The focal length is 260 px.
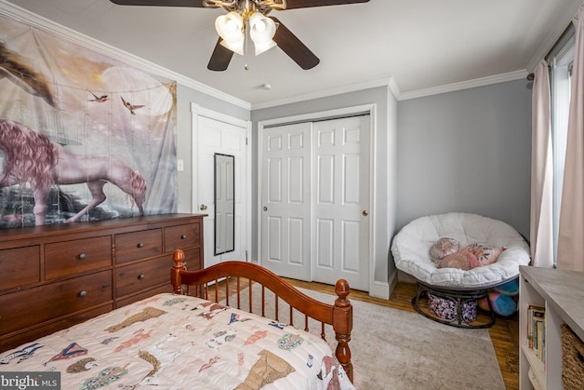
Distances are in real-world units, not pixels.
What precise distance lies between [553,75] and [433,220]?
1672 mm

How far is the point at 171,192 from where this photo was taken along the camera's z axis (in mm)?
2804

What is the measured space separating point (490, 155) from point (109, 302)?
12.9ft

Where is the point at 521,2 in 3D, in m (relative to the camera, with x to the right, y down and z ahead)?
(1.51, -1.27, 1.73)

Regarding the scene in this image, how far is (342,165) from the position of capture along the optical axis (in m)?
3.29

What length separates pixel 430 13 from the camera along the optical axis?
1.84 metres

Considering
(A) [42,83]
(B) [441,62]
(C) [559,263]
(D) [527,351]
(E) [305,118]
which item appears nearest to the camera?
(D) [527,351]

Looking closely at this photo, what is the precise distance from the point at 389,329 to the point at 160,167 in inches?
105

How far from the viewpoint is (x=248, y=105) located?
383cm

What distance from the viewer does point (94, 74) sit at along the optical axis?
7.28 feet

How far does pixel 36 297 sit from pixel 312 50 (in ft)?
8.51

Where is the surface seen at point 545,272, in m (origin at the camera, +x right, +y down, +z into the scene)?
(1.22, 0.37, 1.27)

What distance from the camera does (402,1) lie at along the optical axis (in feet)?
5.61

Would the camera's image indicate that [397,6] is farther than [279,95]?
No

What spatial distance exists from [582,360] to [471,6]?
2.03 metres

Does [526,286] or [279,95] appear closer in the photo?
[526,286]

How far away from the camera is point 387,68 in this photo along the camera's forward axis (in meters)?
2.69

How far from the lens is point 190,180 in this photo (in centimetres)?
301

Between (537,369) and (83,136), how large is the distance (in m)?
3.24

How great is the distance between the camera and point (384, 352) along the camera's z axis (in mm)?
1986

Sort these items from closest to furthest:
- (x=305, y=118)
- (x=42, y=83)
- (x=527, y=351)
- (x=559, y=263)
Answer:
(x=527, y=351), (x=559, y=263), (x=42, y=83), (x=305, y=118)

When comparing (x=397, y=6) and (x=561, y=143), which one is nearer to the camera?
(x=397, y=6)

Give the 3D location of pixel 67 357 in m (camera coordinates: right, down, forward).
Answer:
(-0.77, 0.56, 0.91)
